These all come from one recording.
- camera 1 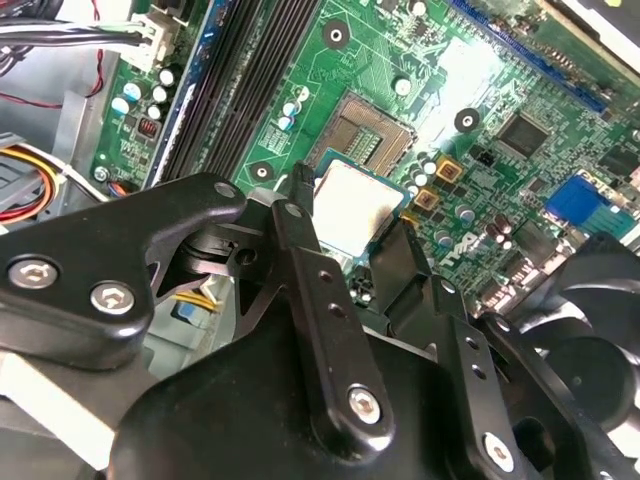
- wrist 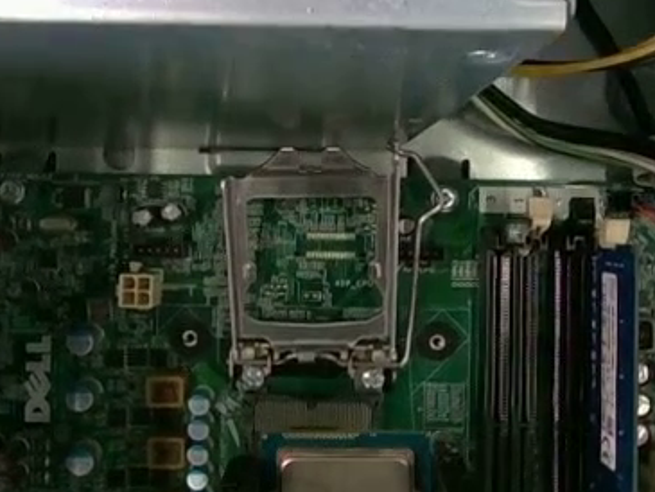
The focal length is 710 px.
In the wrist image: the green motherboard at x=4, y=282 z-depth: 21.6 centimeters
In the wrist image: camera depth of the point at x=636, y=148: 21.6 centimeters
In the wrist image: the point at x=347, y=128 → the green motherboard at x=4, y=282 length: 12.2 centimeters
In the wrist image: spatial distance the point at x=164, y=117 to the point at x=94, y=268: 8.3 centimeters
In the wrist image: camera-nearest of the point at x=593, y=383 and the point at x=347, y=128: the point at x=347, y=128
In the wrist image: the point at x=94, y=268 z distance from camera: 21.6 centimeters
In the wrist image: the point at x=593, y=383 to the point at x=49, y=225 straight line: 16.9 centimeters
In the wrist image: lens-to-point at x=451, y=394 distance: 22.1 centimeters
